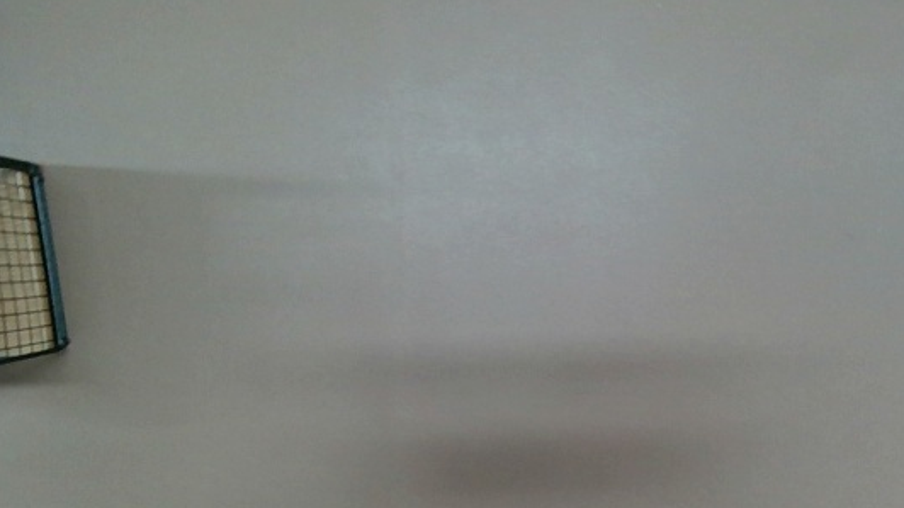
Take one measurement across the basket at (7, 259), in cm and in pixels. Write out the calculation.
True size: about 16.0 cm
Edge pixels: (11, 158), (11, 361)
Size in the image = 361 - 158 = 203 px
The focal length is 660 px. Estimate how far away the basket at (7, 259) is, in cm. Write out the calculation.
Depth = focal length * true size / size in the image = 660 * 16.0 / 203 = 52.0 cm
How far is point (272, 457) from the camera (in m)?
0.58
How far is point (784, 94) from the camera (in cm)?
52.9
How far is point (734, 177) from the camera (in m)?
0.54
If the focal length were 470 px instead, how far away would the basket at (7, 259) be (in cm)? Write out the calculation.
Depth = focal length * true size / size in the image = 470 * 16.0 / 203 = 37.0 cm
